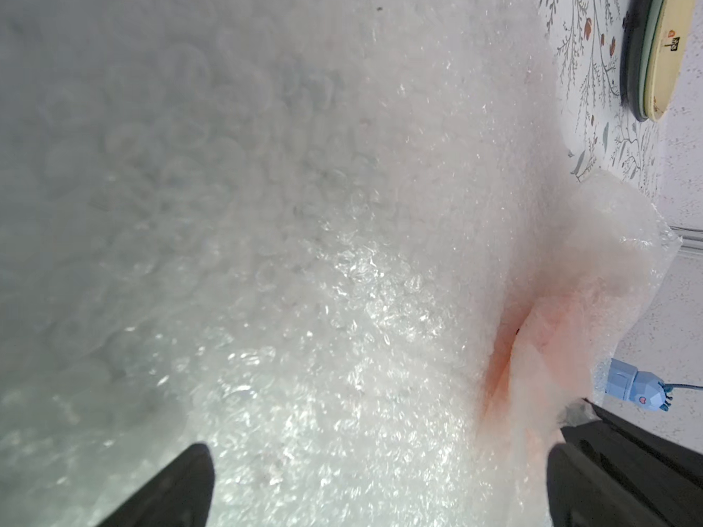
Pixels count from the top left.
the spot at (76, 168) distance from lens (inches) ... 3.4
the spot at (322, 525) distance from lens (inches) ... 6.4
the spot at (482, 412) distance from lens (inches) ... 9.8
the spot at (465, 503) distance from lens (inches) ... 10.4
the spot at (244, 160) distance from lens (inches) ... 4.2
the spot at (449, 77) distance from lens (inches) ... 6.1
